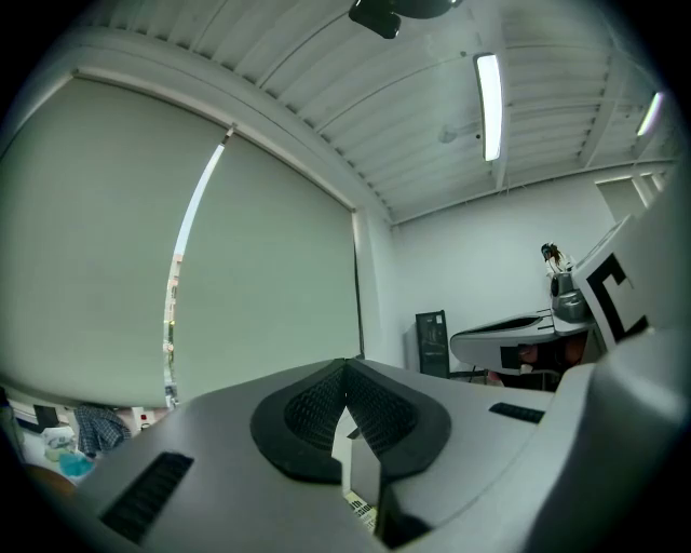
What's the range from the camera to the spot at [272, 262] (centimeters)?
112.8 cm from the camera.

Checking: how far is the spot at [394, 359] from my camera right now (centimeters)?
Roughly 192.5 cm.

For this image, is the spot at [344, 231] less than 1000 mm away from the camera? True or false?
false

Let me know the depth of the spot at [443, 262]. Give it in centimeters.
I'd say 234.9 cm.

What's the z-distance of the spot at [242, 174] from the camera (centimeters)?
100.4 cm or so.

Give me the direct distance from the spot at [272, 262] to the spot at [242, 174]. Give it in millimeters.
Best guess: 735 mm.

